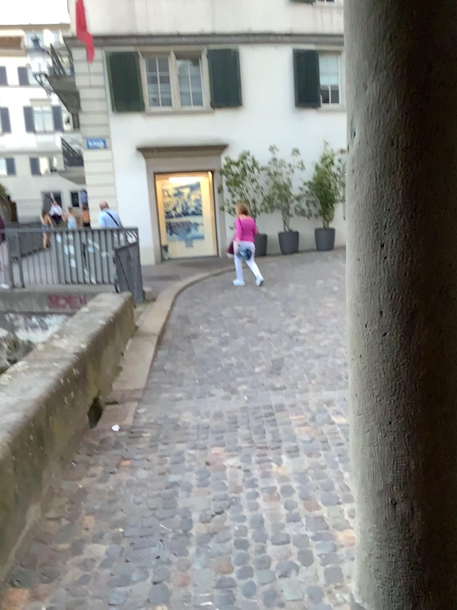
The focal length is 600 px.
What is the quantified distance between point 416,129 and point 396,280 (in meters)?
0.33

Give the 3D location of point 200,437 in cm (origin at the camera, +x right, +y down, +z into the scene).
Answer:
(-19, 91, 413)

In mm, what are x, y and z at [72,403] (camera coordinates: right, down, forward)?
(-1085, 681, 4208)

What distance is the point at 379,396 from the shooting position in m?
1.42

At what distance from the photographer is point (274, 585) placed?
2387mm

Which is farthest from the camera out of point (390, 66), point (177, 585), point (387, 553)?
point (177, 585)

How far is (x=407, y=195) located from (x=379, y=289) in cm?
22

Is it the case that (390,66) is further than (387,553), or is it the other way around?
(387,553)

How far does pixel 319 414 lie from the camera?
168 inches

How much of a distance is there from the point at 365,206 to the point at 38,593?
211cm

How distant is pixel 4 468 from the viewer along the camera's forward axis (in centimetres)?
265

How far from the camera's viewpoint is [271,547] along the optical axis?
2657mm

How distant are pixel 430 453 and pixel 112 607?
1.58m

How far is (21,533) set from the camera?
283 cm

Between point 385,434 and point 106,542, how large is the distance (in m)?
1.90

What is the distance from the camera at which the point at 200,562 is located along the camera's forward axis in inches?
102

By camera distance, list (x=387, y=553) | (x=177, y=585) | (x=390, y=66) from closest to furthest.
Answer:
(x=390, y=66)
(x=387, y=553)
(x=177, y=585)

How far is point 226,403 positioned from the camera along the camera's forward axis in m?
4.71

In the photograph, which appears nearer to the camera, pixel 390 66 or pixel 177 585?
pixel 390 66

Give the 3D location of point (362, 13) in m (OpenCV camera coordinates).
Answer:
(0.29, -0.64, 1.32)

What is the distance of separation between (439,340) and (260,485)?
2.19 m

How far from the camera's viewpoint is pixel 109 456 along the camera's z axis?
3928mm
